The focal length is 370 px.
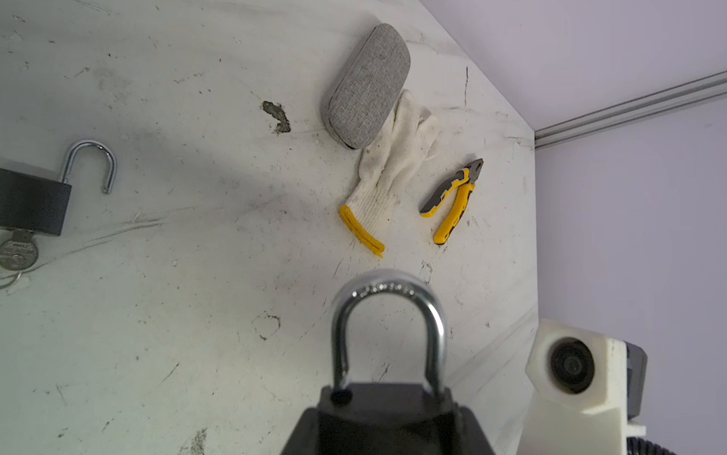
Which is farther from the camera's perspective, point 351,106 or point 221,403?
point 351,106

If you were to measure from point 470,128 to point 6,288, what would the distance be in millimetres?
548

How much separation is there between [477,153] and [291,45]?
34.5cm

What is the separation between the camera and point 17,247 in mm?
213

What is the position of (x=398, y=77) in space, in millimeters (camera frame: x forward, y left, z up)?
(406, -40, 155)

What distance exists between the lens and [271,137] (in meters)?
0.331

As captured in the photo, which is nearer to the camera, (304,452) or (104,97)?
(304,452)

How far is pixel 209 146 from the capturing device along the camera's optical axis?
293 mm

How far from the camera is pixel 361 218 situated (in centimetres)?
38.1

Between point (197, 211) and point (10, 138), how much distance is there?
4.06 inches

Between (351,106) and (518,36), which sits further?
(518,36)

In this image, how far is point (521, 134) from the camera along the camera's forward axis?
72.1cm

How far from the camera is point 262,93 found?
330mm

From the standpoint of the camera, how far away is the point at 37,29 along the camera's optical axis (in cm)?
23.2

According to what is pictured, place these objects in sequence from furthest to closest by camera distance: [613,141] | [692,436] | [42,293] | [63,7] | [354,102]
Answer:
[613,141] → [692,436] → [354,102] → [63,7] → [42,293]

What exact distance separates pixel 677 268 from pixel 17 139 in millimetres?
827

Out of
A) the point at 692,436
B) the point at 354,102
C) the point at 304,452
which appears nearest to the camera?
the point at 304,452

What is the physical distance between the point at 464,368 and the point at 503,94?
500 mm

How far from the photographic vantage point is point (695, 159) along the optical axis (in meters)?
0.608

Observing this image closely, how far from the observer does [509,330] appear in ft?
1.935

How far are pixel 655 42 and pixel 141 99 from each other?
0.710m

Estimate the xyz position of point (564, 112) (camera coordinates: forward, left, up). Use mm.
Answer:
(742, -421, 225)

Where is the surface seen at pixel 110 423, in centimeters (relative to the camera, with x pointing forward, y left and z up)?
(23.3, 14.8, -10.8)
